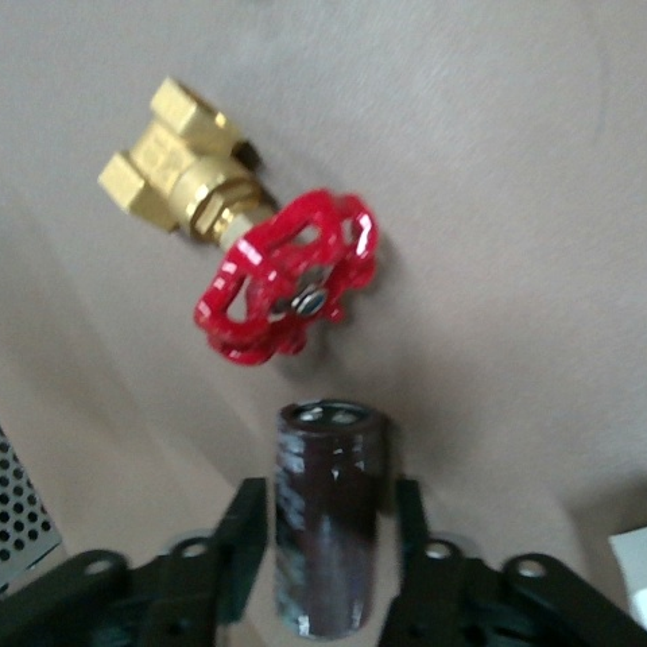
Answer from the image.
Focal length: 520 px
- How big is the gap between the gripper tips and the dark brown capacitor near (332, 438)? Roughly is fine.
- around 5 centimeters
